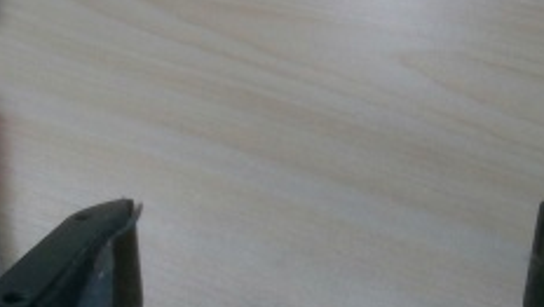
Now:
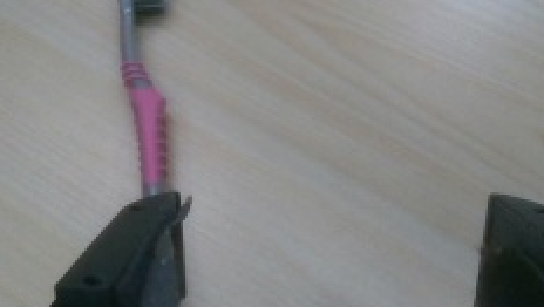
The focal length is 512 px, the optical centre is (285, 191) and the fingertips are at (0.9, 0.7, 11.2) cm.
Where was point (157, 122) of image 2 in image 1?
out of view
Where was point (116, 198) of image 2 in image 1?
out of view
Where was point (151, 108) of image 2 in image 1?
out of view
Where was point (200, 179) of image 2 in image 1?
[37, 171]
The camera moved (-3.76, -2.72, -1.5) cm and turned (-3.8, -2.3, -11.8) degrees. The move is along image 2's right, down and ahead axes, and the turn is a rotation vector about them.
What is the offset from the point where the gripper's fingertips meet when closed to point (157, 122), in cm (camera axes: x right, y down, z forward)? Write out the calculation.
Match in image 1: out of view, so can't triangulate
Depth ≈ 17.2 cm
Right of the camera = (x − centre x) × depth / focal length = (157 − 285) × 17.2 / 512 = -4.3 cm
Down from the camera = (y − centre y) × depth / focal length = (122 − 191) × 17.2 / 512 = -2.3 cm
Offset = (right, down, depth) − fingertips = (-4.3, -2.3, 17.2) − (0.9, 0.7, 11.2) = (-5.2, -3.0, 6.0) cm
If I closed now, would that point be between the fingertips? no
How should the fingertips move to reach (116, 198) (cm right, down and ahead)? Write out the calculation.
Match in image 1: out of view, so can't triangulate
Depth ≈ 16.6 cm
Right of the camera = (x − centre x) × depth / focal length = (116 − 285) × 16.6 / 512 = -5.5 cm
Down from the camera = (y − centre y) × depth / focal length = (198 − 191) × 16.6 / 512 = 0.2 cm
Offset = (right, down, depth) − fingertips = (-5.5, 0.2, 16.6) − (0.9, 0.7, 11.2) = (-6.4, -0.5, 5.4) cm
If I closed now, would that point be between the fingertips? no
